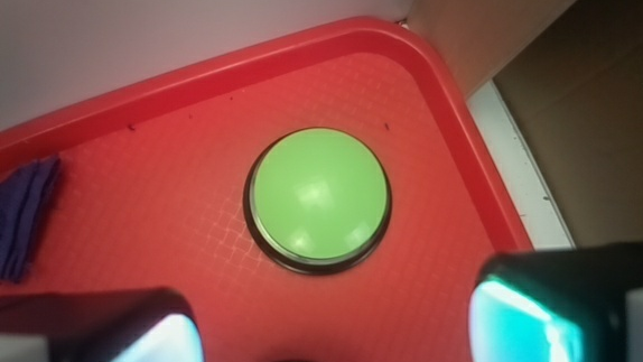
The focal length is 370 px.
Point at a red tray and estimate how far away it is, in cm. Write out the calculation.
Pixel: (158, 152)
Edges: (46, 229), (523, 229)
Apparent span = 523 - 46 = 477 px
Actual span ≈ 28.8 cm
Distance from the camera = focal length · actual span / apparent span = 370 · 28.8 / 477 = 22.3 cm
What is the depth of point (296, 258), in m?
0.195
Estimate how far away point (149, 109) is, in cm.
22.4
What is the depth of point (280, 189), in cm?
19.5
